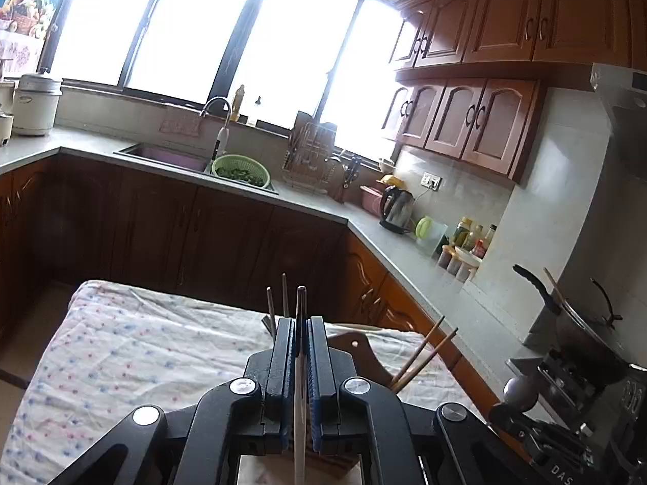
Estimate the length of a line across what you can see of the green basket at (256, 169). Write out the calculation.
Physical size ~ 30.3 cm
Opposite edges: (213, 161), (269, 176)
Size in the image = sqrt((269 - 213)**2 + (176 - 161)**2) = 58 px
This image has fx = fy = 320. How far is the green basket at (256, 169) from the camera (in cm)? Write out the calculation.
Distance from the camera = focal length * physical size / size in the image = 320 * 30.3 / 58 = 167.2 cm
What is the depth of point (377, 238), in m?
1.333
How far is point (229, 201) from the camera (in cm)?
135.0
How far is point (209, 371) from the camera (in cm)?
43.6
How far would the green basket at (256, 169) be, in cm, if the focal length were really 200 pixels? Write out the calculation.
Distance from the camera = focal length * physical size / size in the image = 200 * 30.3 / 58 = 104.5 cm
